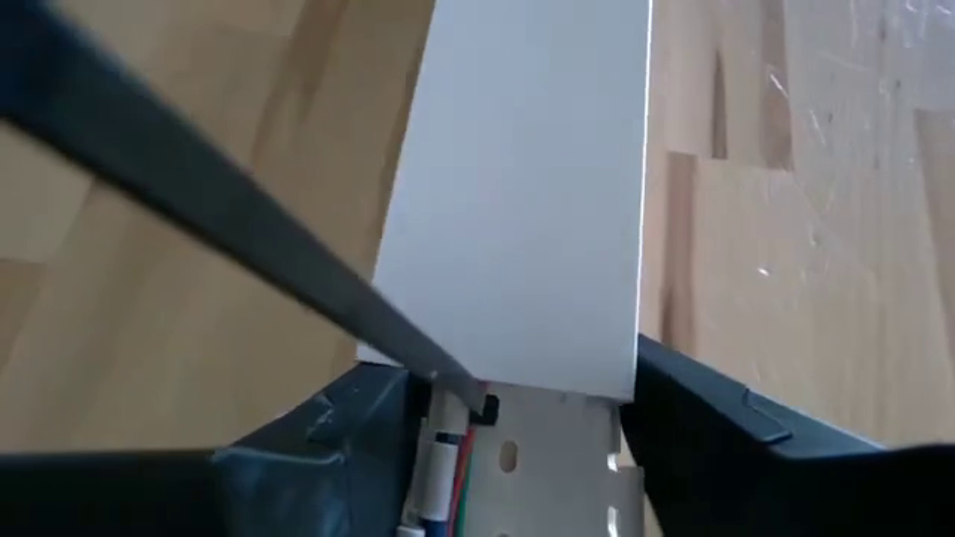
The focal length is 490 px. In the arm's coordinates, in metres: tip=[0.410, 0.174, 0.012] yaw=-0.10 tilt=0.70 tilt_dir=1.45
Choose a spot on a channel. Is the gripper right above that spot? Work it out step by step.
Channel: at (606, 463)
Where the gripper would land: (524, 352)
Gap right in the picture ≈ 0.012 m
Gap up in the picture ≈ -0.023 m
Picture right, in the arm's axes = (cos(yaw), sin(yaw)) = (cos(-0.10), sin(-0.10)) = (0.995, -0.100)
Picture up, in the arm's axes = (-sin(yaw), cos(yaw)) = (0.100, 0.995)
Move = gap right * picture right + gap up * picture up = 0.012 * (0.995, -0.100) + (-0.023) * (0.100, 0.995) = (0.010, -0.024) m
Goal = tip + move = (0.410, 0.174) + (0.010, -0.024) = (0.420, 0.150) m
Length of the move = sqrt(0.010^2 + (-0.024)^2) = 0.026 m
Lined up (within 0.02 m)? 0.026 >= 0.02, so no
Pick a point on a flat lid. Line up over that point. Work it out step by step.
Flat lid: at (521, 194)
Where the gripper would land: (524, 352)
Gap right in the picture ≈ -0.003 m
Gap up in the picture ≈ 0.029 m
Picture right, in the arm's axes = (cos(yaw), sin(yaw)) = (cos(-0.10), sin(-0.10)) = (0.995, -0.100)
Picture up, in the arm's axes = (-sin(yaw), cos(yaw)) = (0.100, 0.995)
Move = gap right * picture right + gap up * picture up = -0.003 * (0.995, -0.100) + 0.029 * (0.100, 0.995) = (0.000, 0.029) m
Goal = tip + move = (0.410, 0.174) + (0.000, 0.029) = (0.410, 0.203) m
Length of the move = sqrt(0.000^2 + 0.029^2) = 0.029 m
Lined up already (within 0.02 m)? 0.029 >= 0.02, so no
